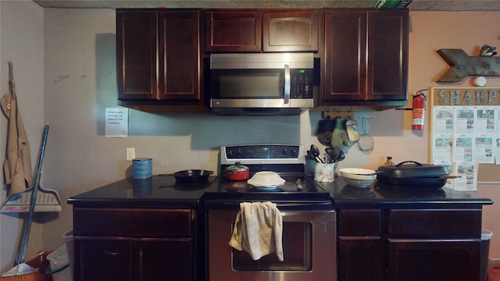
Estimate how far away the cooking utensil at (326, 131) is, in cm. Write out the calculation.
Opposite edges: (328, 116), (322, 144)
Real size ≈ 25.5 cm
Apparent size = √((328 − 322)² + (144 − 116)²) = 29 px
Focal length ≈ 210 px
Depth = focal length × real size ÷ apparent size = 210 × 25.5 ÷ 29 = 184.7 cm
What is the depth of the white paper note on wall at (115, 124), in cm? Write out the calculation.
Opposite edges: (116, 107), (116, 137)
Real size ≈ 26.9 cm
Apparent size = 137 − 107 = 30 px
Depth = focal length × real size ÷ apparent size = 210 × 26.9 ÷ 30 = 188.3 cm
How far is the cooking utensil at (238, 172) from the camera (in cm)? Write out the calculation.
Opposite edges: (225, 171), (249, 171)
Real size ≈ 18.6 cm
Apparent size = 249 − 225 = 24 px
Depth = focal length × real size ÷ apparent size = 210 × 18.6 ÷ 24 = 162.8 cm
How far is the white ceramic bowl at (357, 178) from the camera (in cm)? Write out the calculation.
Opposite edges: (338, 171), (377, 175)
Real size ≈ 26.8 cm
Apparent size = √((377 − 338)² + (175 − 171)²) = 39 px
Depth = focal length × real size ÷ apparent size = 210 × 26.8 ÷ 39 = 144.3 cm
